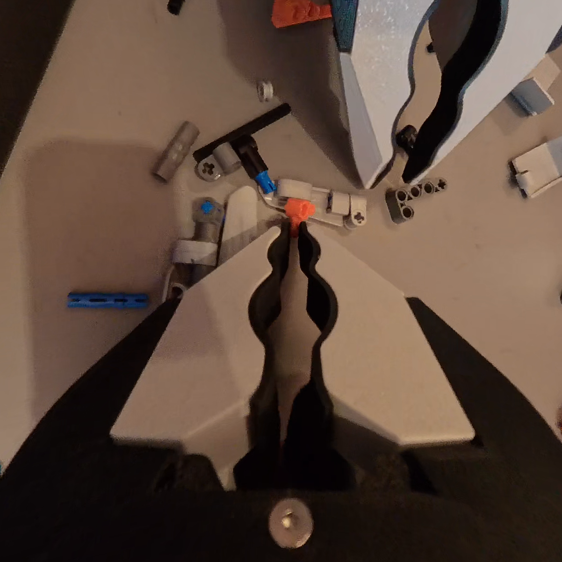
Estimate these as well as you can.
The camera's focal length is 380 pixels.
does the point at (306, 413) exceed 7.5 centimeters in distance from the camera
Yes
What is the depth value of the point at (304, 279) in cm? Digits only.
15.6
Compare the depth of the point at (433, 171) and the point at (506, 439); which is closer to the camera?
point at (506, 439)
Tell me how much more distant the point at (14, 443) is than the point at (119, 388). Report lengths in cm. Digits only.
4.7
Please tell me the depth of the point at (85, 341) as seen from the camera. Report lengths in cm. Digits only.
12.9
